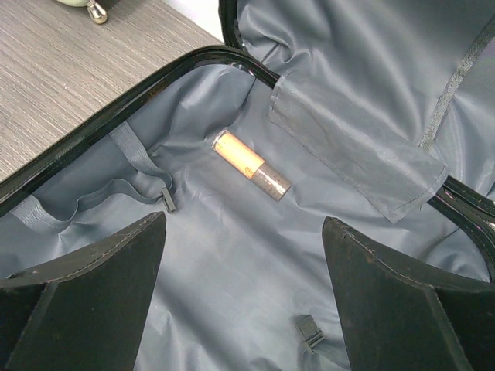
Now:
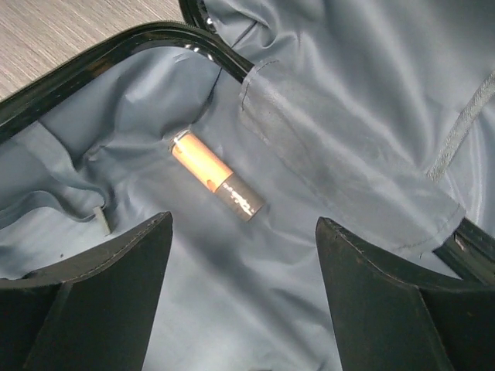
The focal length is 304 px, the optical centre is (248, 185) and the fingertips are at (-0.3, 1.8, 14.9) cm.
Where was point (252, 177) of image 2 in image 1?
[280, 164]
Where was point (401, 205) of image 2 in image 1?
[402, 169]
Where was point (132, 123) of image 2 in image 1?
[184, 126]
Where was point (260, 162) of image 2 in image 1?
[286, 151]
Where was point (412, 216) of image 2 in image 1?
[411, 177]
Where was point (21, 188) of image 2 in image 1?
[107, 175]
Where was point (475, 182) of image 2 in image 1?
[456, 149]
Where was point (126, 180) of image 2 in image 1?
[182, 170]
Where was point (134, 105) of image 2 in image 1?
[187, 111]
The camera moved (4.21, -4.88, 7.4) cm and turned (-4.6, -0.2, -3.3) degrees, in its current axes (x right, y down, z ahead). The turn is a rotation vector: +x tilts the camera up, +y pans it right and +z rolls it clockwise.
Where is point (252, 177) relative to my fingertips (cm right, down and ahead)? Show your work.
In image 1: (280, 164)
Lens distortion: small
Without the rotation = (280, 164) rotated by (4.6, 0.2, 3.3) degrees = (283, 141)
Disparity in y = 141 − 177 = -36 px
Pixels from centre = 141 − 185 = -44 px
Depth = (focal length × move down − pixels from centre × move ahead) ÷ disparity = (304 × (-4.88) − (-44) × 7.4) ÷ (-36) = (-1483.52 − (-325.6)) ÷ (-36) = -1157.92 ÷ (-36) = 32.2 cm
Right of the camera = (x − centre x) × depth ÷ focal length = (252 − 248) × 32.2 ÷ 304 = 0.4 cm
Down from the camera = (y − centre y) × depth ÷ focal length = (177 − 185) × 32.2 ÷ 304 = -0.8 cm
Offset = (right, down, depth) − fingertips = (0.4, -0.8, 32.2) − (-0.3, 1.8, 14.9) = (0.7, -2.6, 17.3) cm
Between the fingers? no
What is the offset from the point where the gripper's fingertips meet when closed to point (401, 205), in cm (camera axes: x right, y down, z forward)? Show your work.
In image 1: (402, 169)
Lens distortion: small
Without the rotation = (402, 169) rotated by (4.6, 0.2, 3.3) degrees = (406, 153)
Disparity in y = 153 − 205 = -52 px
Pixels from centre = 153 − 185 = -32 px
Depth = (focal length × move down − pixels from centre × move ahead) ÷ disparity = (304 × (-4.88) − (-32) × 7.4) ÷ (-52) = (-1483.52 − (-236.8)) ÷ (-52) = -1246.72 ÷ (-52) = 24.0 cm
Right of the camera = (x − centre x) × depth ÷ focal length = (401 − 248) × 24.0 ÷ 304 = 12.1 cm
Down from the camera = (y − centre y) × depth ÷ focal length = (205 − 185) × 24.0 ÷ 304 = 1.6 cm
Offset = (right, down, depth) − fingertips = (12.1, 1.6, 24.0) − (-0.3, 1.8, 14.9) = (12.4, -0.2, 9.1) cm
Between the fingers? no
